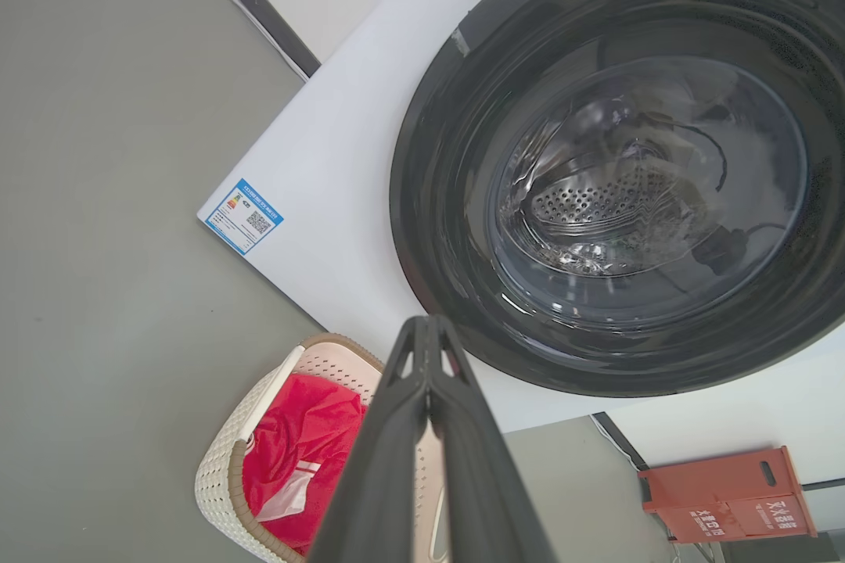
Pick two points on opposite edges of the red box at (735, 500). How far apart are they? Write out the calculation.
Actual size ≈ 43.1 cm
Edges: (654, 513), (801, 491)
Size in the image = sqrt((801 - 654)^2 + (513 - 491)^2) = 149 px
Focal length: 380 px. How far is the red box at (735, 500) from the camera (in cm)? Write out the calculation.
Depth = focal length * actual size / size in the image = 380 * 43.1 / 149 = 109.9 cm
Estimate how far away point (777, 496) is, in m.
1.054
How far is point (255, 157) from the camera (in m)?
0.428
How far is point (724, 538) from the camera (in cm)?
124.0
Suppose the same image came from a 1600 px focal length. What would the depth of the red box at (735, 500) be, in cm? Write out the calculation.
Depth = focal length * actual size / size in the image = 1600 * 43.1 / 149 = 462.8 cm
